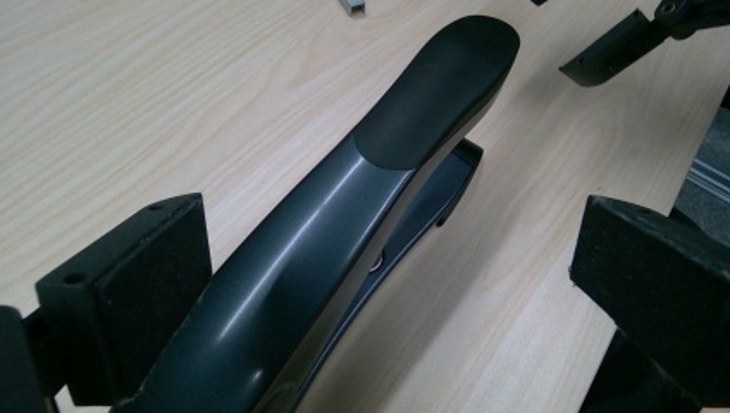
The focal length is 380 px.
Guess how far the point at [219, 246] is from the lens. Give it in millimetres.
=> That's 203 mm.
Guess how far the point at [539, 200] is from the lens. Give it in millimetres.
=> That's 226 mm.
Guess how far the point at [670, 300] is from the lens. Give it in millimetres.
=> That's 68 mm.
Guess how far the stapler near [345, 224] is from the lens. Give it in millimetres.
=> That's 121 mm.
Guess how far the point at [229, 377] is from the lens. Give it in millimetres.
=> That's 103 mm.
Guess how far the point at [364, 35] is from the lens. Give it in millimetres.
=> That's 290 mm.
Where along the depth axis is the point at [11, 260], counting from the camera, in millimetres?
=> 194 mm from the camera.
